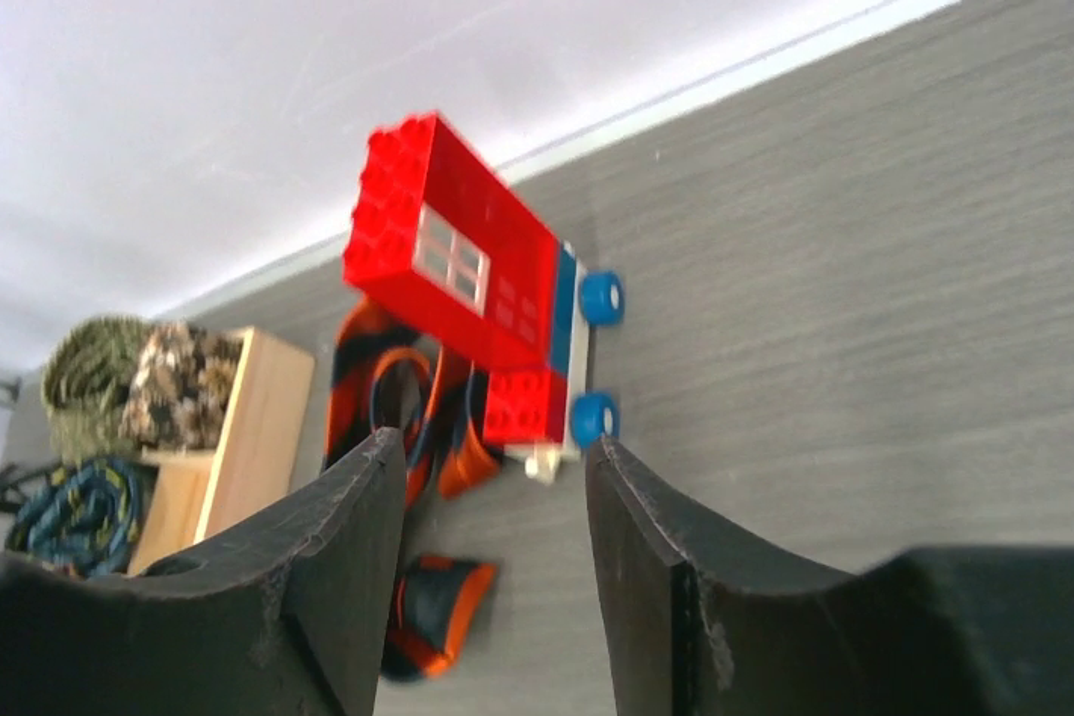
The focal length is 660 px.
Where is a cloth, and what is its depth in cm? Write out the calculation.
Pixel: (186, 370)
Edge pixels: (165, 448), (196, 328)
Span in the image = √((196 - 165)² + (448 - 328)²) = 124 px
Actual span ≈ 7.1 cm
Depth = focal length · actual span / span in the image = 660 · 7.1 / 124 = 37.8 cm
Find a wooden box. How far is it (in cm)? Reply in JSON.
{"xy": [218, 485], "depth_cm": 36.6}
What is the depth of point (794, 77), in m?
0.330
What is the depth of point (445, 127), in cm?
23.5
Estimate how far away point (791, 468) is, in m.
0.268
